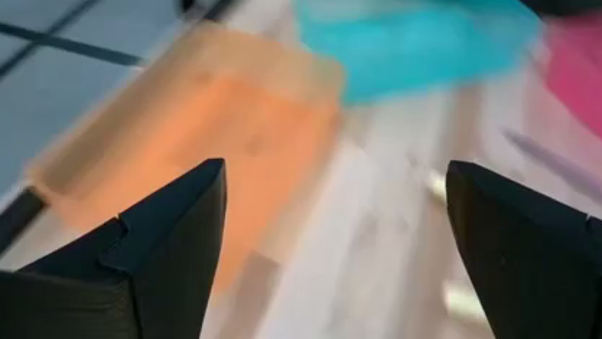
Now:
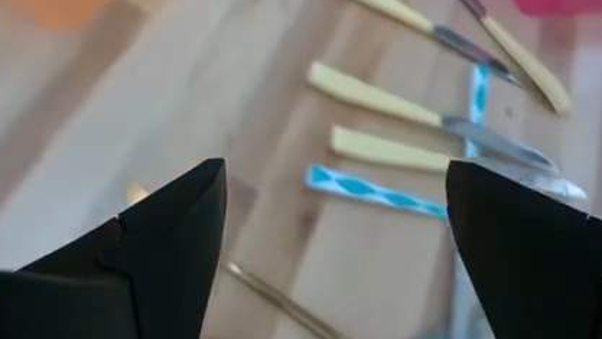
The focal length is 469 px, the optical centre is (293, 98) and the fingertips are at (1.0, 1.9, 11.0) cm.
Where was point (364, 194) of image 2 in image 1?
out of view
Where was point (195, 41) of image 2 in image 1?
[328, 284]
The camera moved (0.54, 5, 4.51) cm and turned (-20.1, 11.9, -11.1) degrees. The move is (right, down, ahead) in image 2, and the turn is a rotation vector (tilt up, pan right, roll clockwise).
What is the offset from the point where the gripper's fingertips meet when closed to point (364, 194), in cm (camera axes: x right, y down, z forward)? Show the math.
In image 1: out of view, so can't triangulate
Estimated depth ≈ 31.8 cm
Right of the camera = (x − centre x) × depth / focal length = (364 − 293) × 31.8 / 469 = 4.8 cm
Down from the camera = (y − centre y) × depth / focal length = (194 − 98) × 31.8 / 469 = 6.5 cm
From the fingertips = (right, down, depth) − fingertips = (4.8, 6.5, 31.8) − (1.0, 1.9, 11.0) = (3.8, 4.6, 20.8) cm
If I closed now, would that point be between the fingertips? no
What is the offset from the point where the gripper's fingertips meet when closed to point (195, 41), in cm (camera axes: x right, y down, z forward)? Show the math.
In image 1: (328, 284)
Lens distortion: small
Without the rotation = (328, 284) rotated by (20.1, -11.9, 11.1) degrees = (212, 106)
Disparity in y = 106 − 41 = 65 px
Pixels from centre = 106 − 98 = 8 px
Depth = (focal length × move down − pixels from centre × move ahead) / disparity = (469 × 5 − 8 × 4.51) / 65 = (2345 − 36.08) / 65 = 2308.92 / 65 = 35.5 cm
Right of the camera = (x − centre x) × depth / focal length = (195 − 293) × 35.5 / 469 = -7.4 cm
Down from the camera = (y − centre y) × depth / focal length = (41 − 98) × 35.5 / 469 = -4.3 cm
From the fingertips = (right, down, depth) − fingertips = (-7.4, -4.3, 35.5) − (1.0, 1.9, 11.0) = (-8.4, -6.2, 24.5) cm
If I closed now, would that point be between the fingertips? no
